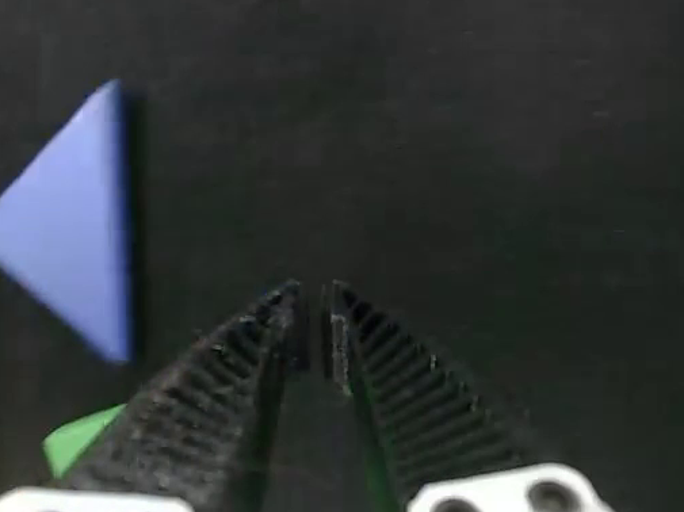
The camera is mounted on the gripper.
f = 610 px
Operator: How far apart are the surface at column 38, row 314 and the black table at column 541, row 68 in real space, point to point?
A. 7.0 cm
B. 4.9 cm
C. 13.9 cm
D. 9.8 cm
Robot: C
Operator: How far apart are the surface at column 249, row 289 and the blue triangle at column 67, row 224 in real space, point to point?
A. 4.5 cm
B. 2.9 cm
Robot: A
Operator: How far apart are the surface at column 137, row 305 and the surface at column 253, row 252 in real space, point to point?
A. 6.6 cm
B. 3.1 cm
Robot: B
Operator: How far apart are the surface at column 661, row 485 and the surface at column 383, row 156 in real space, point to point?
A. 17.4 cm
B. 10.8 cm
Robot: B
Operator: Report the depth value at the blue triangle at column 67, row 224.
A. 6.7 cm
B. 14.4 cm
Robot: B
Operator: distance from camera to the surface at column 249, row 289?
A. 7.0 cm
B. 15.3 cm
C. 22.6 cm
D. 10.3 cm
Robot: B
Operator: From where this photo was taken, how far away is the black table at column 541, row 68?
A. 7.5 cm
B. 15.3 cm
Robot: B
